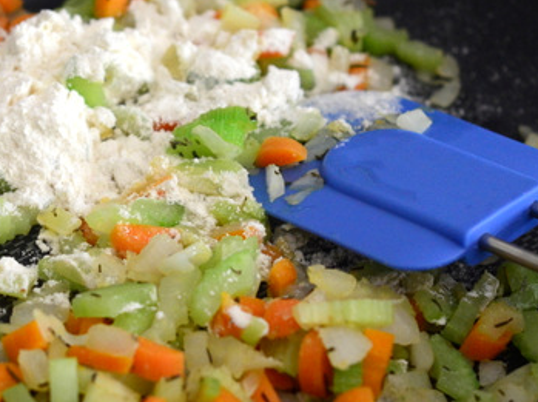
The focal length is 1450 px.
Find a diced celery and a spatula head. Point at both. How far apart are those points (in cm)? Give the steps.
Diced celery: pixel (346, 311), depth ≈ 30.2 cm
Spatula head: pixel (420, 188), depth ≈ 32.5 cm
Offset in the image plane ≈ 3.2 cm
Depth offset = 32.5 − 30.2 = 2.3 cm
Total distance = √(offset in the image plane² + depth offset²) = √(3.2² + 2.3²) = 3.9 cm
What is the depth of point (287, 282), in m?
0.326
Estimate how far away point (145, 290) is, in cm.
31.2
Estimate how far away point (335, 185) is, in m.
0.335
